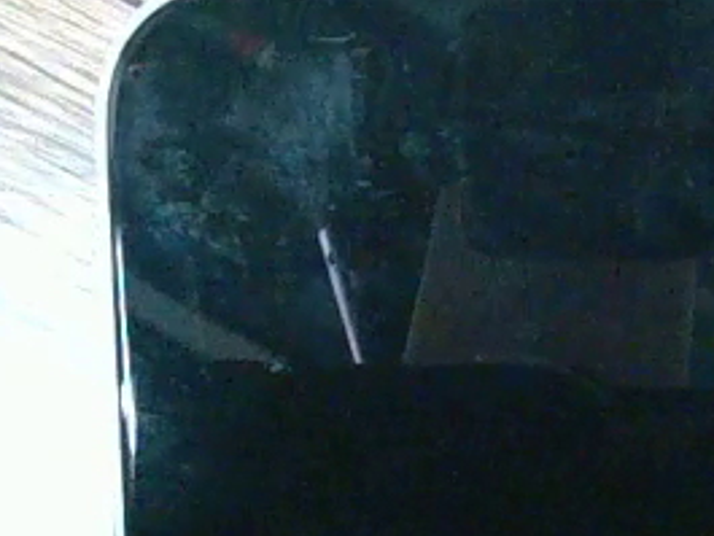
pixel (400,327) distance from viewpoint (centimetres): 8.5
larger camera distance pixel (79,79) or pixel (478,68): pixel (79,79)
sensor-to-pixel (610,505) distance (centimetres): 8.4
lens-to-pixel (57,373) distance (centimetres): 13.1
